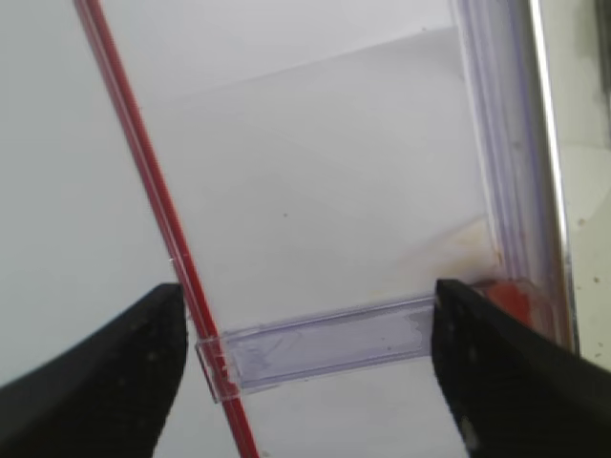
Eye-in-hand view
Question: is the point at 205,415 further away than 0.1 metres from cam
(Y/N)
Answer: Y

